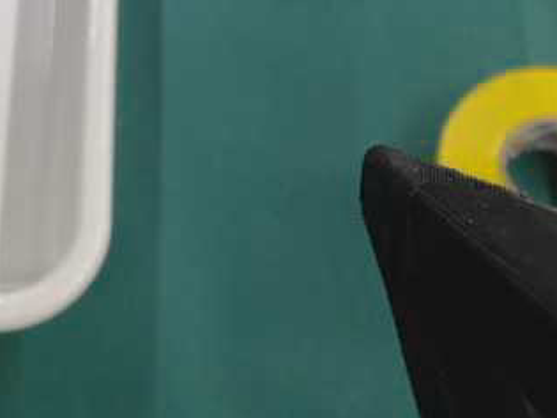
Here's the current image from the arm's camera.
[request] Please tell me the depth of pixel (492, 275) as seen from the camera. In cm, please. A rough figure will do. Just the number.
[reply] 10
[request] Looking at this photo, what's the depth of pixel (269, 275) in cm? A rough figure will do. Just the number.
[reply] 37
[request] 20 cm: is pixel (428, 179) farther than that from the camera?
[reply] No
